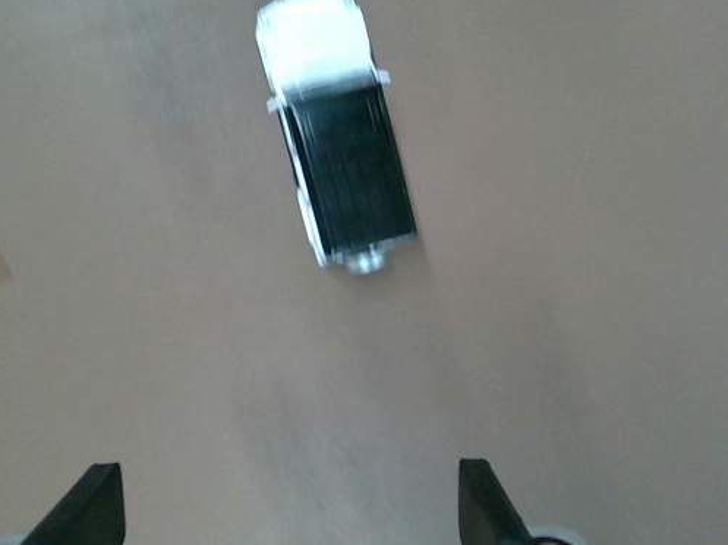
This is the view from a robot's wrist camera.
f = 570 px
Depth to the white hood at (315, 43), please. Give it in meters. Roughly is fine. 0.26
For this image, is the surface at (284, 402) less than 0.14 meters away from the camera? no
